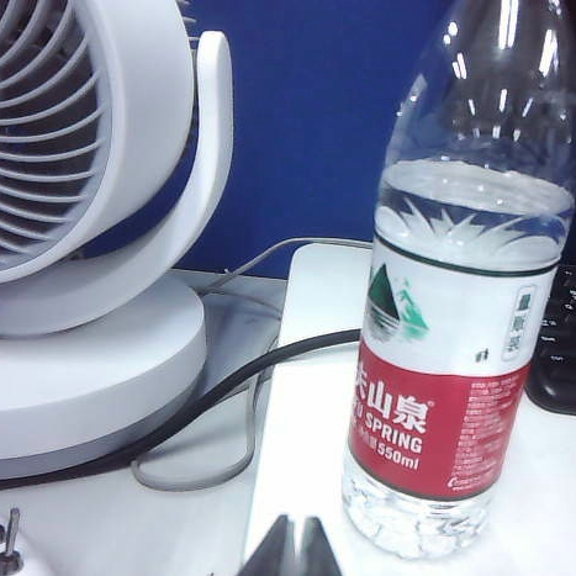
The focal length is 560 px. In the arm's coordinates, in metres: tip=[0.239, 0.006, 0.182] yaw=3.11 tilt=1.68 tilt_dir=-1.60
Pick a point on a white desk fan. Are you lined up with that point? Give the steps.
White desk fan: pixel (58, 221)
Where the gripper would land if it went straight down: below the image
Gap right in the image ≈ -0.130 m
Gap up in the image ≈ 0.185 m
Image right, in the arm's axes = (cos(yaw), sin(yaw)) = (cos(3.11), sin(3.11)) = (-1.000, 0.032)
Image up, in the arm's axes = (-sin(yaw), cos(yaw)) = (-0.032, -1.000)
Move = gap right · image right + gap up · image up = -0.130 · (-1.000, 0.032) + 0.185 · (-0.032, -1.000) = (0.124, -0.189) m
Goal = tip + move = (0.239, 0.006) + (0.124, -0.189) = (0.363, -0.183) m
Length of the move = √(0.124² + (-0.189)²) = 0.226 m
Lined up (within 0.02 m)? 0.226 ≥ 0.02, so no
